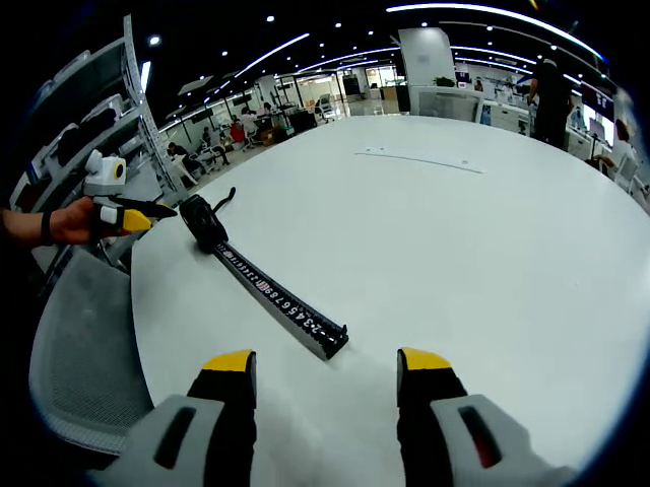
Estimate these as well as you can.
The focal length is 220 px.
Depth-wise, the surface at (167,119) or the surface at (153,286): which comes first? The surface at (153,286).
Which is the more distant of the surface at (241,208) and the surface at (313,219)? The surface at (241,208).
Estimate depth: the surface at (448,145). 0.439 metres.
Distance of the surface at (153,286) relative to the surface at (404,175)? 0.485 metres.
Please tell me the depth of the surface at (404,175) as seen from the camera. 0.348 metres.
